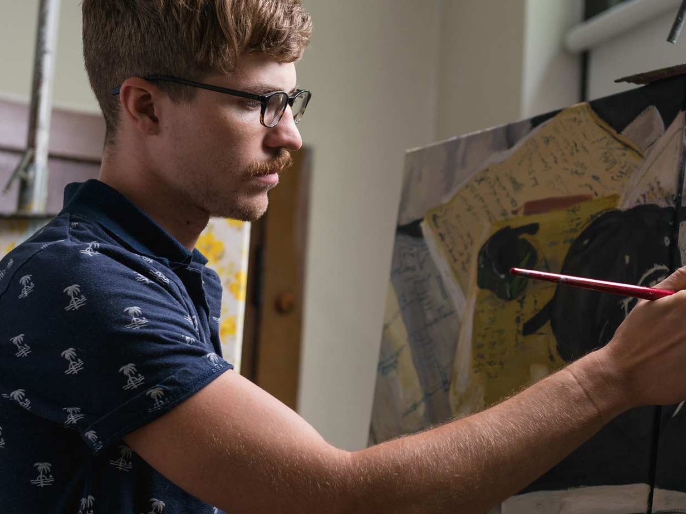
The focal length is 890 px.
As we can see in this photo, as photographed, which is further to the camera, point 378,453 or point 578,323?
point 578,323

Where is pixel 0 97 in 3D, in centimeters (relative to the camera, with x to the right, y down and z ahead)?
(-94, -44, 257)

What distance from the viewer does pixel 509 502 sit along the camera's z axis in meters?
1.25

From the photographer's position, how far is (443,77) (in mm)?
2892

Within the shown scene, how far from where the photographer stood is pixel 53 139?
2.64 metres

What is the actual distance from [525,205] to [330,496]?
2.11 ft

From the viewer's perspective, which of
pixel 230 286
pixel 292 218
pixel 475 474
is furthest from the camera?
pixel 292 218

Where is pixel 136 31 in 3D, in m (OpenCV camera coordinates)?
(-0.23, -0.25, 1.03)

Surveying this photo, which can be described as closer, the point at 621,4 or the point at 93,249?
the point at 93,249

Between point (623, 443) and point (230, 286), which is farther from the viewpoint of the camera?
point (230, 286)

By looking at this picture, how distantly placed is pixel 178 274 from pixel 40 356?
0.70 ft

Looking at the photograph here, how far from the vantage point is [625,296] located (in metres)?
1.09

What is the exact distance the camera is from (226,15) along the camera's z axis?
0.96 m

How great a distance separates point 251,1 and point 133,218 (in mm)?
270

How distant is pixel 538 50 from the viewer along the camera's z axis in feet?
7.69

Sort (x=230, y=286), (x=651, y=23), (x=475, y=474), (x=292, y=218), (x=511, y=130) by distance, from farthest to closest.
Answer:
(x=292, y=218) > (x=651, y=23) > (x=230, y=286) > (x=511, y=130) > (x=475, y=474)

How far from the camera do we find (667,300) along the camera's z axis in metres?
0.85

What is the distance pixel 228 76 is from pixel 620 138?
1.66 feet

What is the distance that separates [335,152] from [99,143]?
709 millimetres

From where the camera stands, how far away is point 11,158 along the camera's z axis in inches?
104

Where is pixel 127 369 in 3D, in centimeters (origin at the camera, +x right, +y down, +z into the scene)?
(-19, 10, 82)

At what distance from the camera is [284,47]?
103 centimetres

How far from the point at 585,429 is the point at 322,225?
205cm
